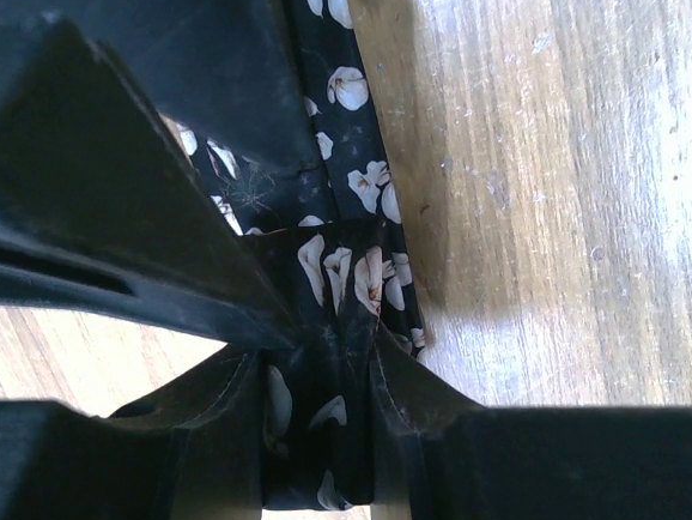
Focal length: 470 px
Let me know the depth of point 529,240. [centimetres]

13.6 cm

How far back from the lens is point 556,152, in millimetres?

126 mm

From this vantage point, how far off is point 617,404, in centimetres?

14.6 cm

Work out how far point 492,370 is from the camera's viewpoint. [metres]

0.156 m

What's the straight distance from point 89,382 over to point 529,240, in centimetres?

21.3 cm

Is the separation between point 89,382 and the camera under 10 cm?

No

